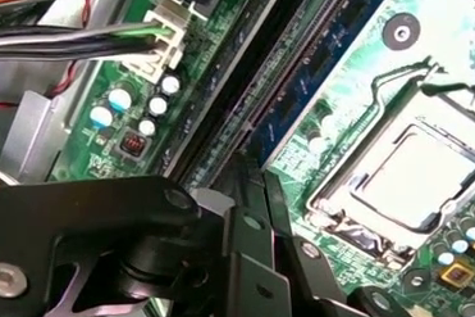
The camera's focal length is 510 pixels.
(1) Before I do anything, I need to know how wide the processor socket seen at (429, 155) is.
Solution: Approx. 0.065 m
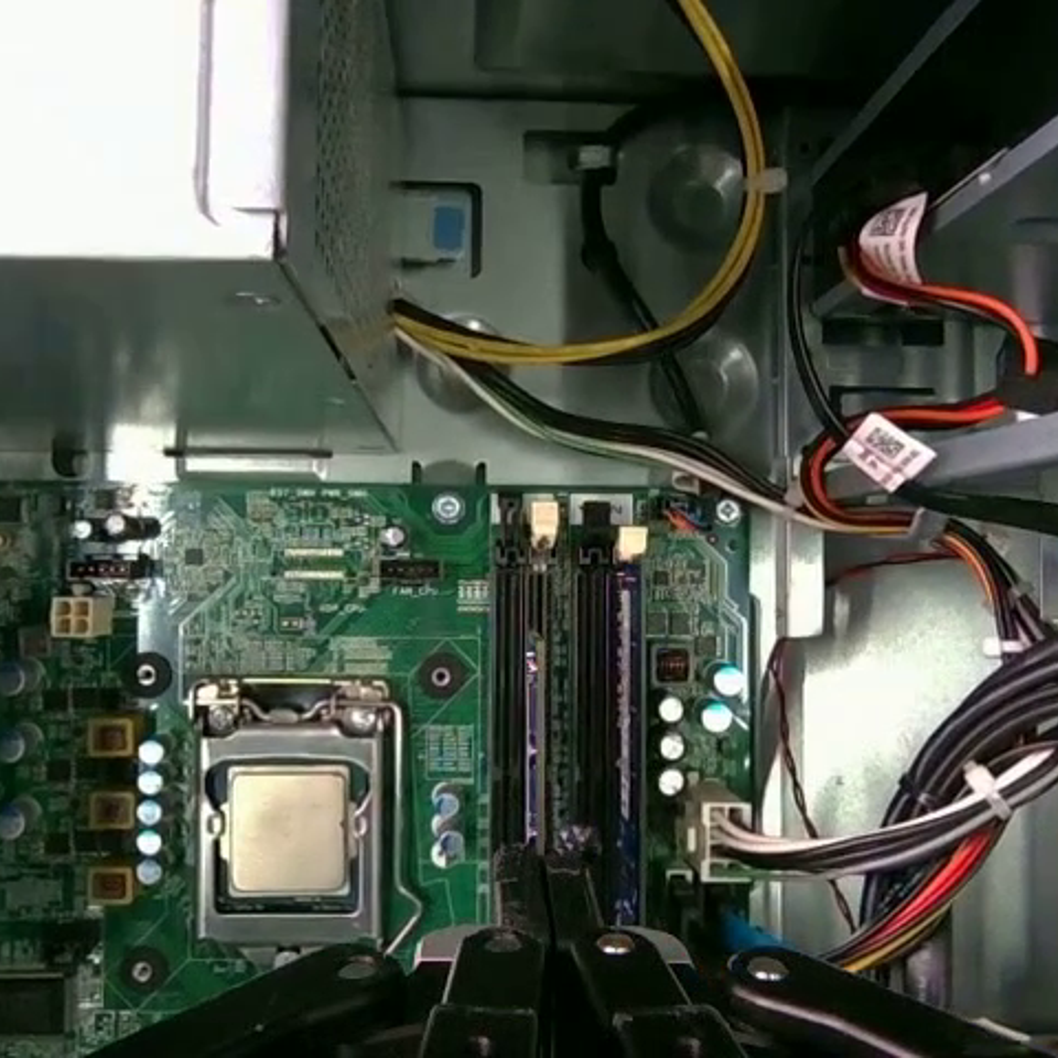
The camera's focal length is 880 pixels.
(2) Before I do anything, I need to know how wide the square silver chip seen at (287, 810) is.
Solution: Approx. 0.031 m
